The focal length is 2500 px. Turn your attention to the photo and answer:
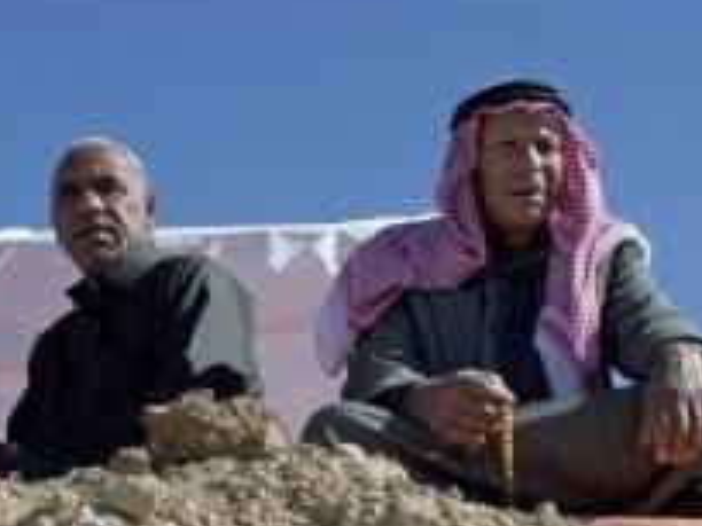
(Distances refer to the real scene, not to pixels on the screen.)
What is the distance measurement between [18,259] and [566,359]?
4243mm

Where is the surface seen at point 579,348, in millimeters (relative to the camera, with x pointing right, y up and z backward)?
(472, -178, -5149)

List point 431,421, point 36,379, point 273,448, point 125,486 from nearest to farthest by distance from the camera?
point 125,486 → point 273,448 → point 431,421 → point 36,379

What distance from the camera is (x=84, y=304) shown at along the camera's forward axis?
5.77m

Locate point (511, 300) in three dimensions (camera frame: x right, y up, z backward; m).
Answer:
(0.34, -0.08, -5.35)

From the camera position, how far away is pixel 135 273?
571 cm

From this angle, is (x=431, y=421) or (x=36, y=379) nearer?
(x=431, y=421)

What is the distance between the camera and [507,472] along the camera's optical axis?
4.71 metres

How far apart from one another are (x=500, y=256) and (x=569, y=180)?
23cm

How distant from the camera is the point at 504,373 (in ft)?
17.2

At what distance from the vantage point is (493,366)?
17.2 ft

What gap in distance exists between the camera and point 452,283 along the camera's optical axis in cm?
539

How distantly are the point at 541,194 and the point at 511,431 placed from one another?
0.79 m

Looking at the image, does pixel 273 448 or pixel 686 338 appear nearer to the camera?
pixel 273 448

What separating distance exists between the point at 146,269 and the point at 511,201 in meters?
0.90

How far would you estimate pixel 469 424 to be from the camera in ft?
15.5

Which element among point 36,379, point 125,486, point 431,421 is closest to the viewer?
point 125,486

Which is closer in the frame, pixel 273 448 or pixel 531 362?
pixel 273 448

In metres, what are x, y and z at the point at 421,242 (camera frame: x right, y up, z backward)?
(0.16, 0.05, -5.50)

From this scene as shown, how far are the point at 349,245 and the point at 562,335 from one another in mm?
4119

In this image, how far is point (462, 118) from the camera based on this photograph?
5.54m

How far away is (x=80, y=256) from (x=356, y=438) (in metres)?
1.21

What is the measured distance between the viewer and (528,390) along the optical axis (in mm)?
5182
